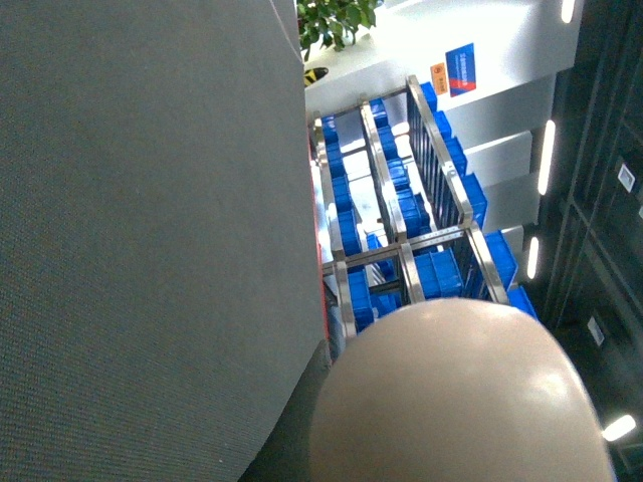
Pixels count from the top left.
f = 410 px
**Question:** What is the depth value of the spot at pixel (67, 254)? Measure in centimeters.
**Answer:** I'd say 23.4 cm.

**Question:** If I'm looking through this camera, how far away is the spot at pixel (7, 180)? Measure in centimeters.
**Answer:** Estimated at 21.2 cm.

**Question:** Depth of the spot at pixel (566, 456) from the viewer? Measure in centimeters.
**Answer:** Roughly 7.9 cm.

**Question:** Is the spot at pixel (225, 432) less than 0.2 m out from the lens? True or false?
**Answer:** false

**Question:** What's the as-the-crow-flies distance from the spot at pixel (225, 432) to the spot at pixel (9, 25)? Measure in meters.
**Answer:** Around 0.320 m, point to point.

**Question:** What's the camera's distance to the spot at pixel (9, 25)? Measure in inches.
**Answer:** About 9.6 in.

